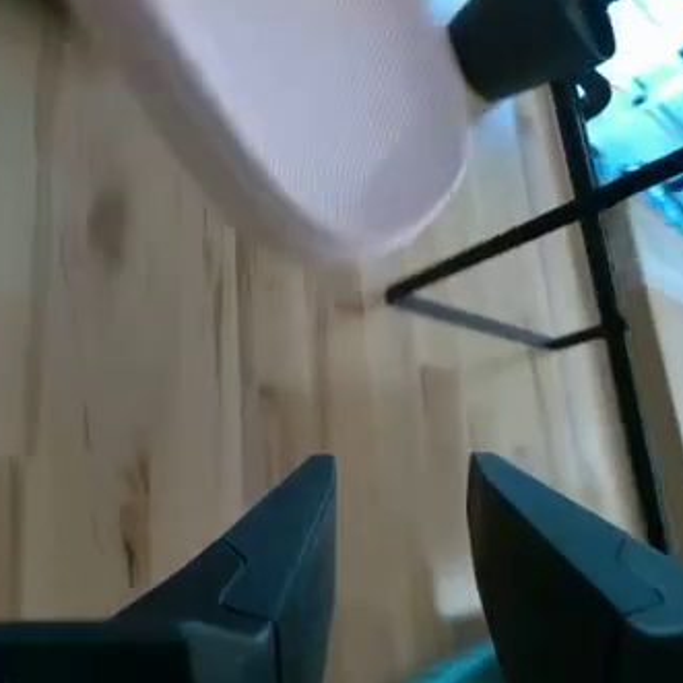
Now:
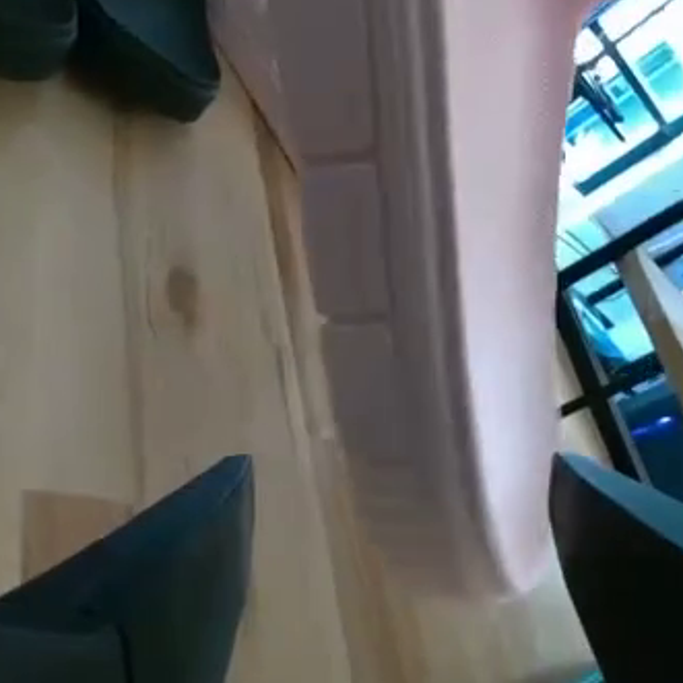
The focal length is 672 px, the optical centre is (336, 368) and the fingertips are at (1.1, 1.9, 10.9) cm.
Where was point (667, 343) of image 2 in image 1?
[637, 315]
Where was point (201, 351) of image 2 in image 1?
[123, 290]
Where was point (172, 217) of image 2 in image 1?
[104, 140]
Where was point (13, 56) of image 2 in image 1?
out of view
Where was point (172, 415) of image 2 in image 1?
[78, 364]
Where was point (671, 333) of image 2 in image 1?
[646, 302]
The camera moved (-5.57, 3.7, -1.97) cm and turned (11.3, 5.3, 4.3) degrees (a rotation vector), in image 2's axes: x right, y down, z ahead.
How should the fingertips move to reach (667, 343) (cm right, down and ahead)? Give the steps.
Same point in image 1: (637, 315)
Lens distortion: small
Corrected for the turn = (637, 315) rotated by (-11.3, -5.3, -4.3) degrees = (566, 428)
Shift in x = 566 - 667 = -101 px
Pixels from centre = 566 - 336 = 230 px
Depth = (focal length · move right - pixels from centre · move ahead) / shift = (672 · (-5.57) - 230 · (-1.97)) / (-101) = (-3743.04 - (-453.1)) / (-101) = -3289.94 / (-101) = 32.6 cm
Right of the camera = (x - centre x) · depth / focal length = (667 - 336) · 32.6 / 672 = 16.1 cm
Down from the camera = (y - centre y) · depth / focal length = (343 - 368) · 32.6 / 672 = -1.2 cm
Offset = (right, down, depth) - fingertips = (16.1, -1.2, 32.6) - (1.1, 1.9, 10.9) = (15.0, -3.1, 21.7) cm
If I closed now, would that point be between the fingertips? no
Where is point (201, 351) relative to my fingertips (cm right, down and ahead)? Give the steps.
Same point in image 1: (123, 290)
Lens distortion: small
Corrected for the turn = (123, 290) rotated by (-11.3, -5.3, -4.3) degrees = (52, 442)
Shift in x = 52 - 201 = -149 px
Pixels from centre = 52 - 336 = -284 px
Depth = (focal length · move right - pixels from centre · move ahead) / shift = (672 · (-5.57) - (-284) · (-1.97)) / (-149) = (-3743.04 - 559.48) / (-149) = -4302.52 / (-149) = 28.9 cm
Right of the camera = (x - centre x) · depth / focal length = (201 - 336) · 28.9 / 672 = -5.8 cm
Down from the camera = (y - centre y) · depth / focal length = (351 - 368) · 28.9 / 672 = -0.7 cm
Offset = (right, down, depth) - fingertips = (-5.8, -0.7, 28.9) - (1.1, 1.9, 10.9) = (-6.9, -2.6, 18.0) cm
If I closed now, would that point be between the fingertips? no
